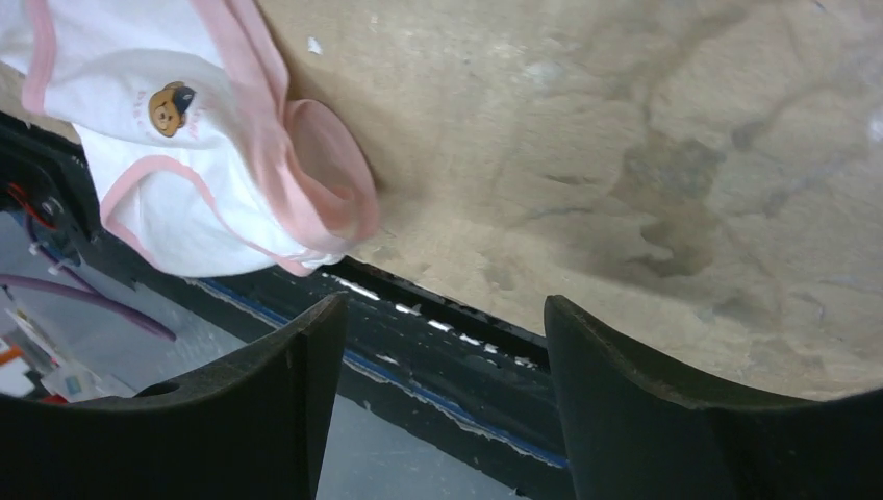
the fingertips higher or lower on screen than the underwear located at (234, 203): lower
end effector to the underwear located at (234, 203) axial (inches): 1.9
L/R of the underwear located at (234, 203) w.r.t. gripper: left
